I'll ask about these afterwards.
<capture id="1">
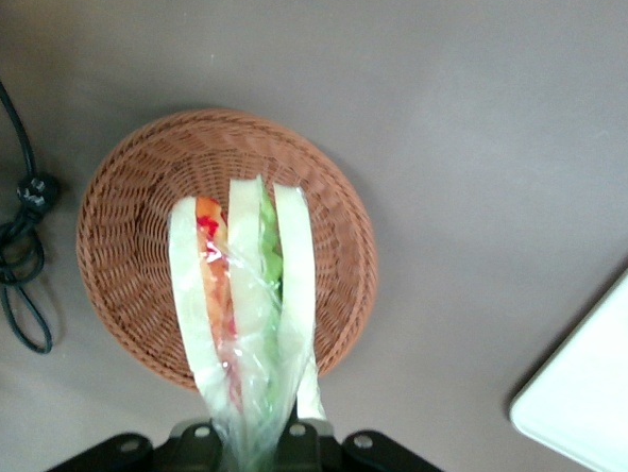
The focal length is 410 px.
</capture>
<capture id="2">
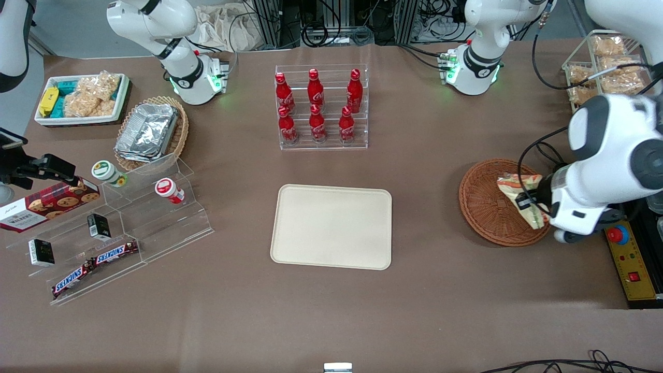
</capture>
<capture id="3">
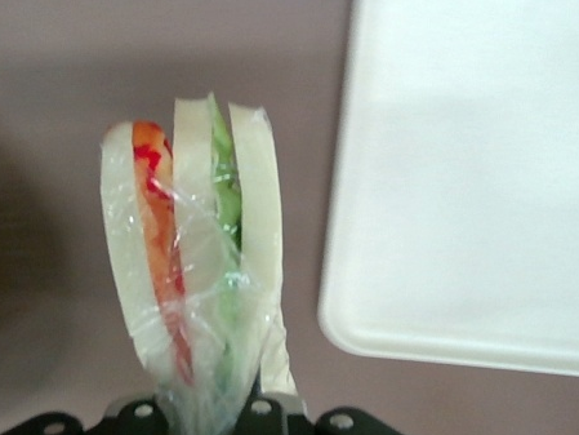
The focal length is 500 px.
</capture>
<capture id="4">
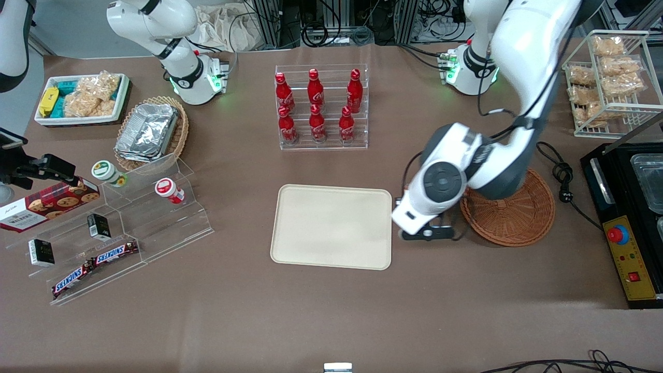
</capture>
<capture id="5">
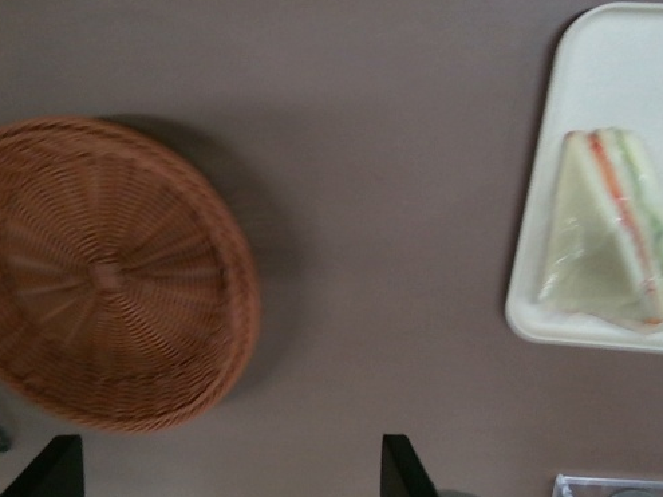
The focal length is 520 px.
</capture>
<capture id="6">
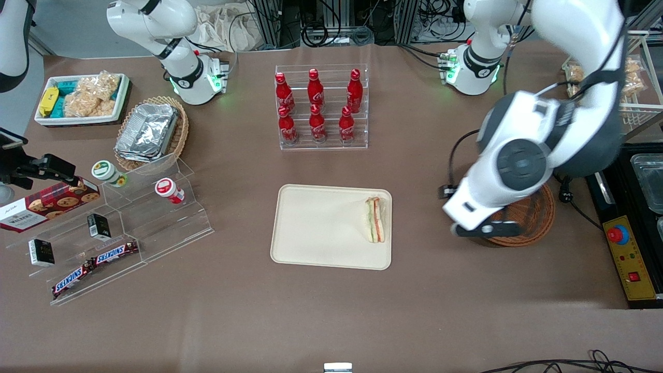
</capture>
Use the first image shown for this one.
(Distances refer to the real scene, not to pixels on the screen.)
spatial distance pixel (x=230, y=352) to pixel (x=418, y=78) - 33.3 cm
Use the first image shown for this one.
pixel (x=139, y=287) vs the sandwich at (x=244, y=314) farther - pixel (x=139, y=287)
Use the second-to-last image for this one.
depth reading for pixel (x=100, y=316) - 48.2 cm
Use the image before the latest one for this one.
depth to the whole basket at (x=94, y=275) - 46.6 cm
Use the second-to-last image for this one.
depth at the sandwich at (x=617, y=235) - 40.6 cm
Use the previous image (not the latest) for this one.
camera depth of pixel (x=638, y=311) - 41.9 cm
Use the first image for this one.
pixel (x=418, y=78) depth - 38.1 cm
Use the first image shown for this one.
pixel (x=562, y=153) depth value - 38.7 cm
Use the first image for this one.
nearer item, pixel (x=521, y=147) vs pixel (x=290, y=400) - pixel (x=290, y=400)
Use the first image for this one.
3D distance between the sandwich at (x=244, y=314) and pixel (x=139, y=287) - 35.7 cm
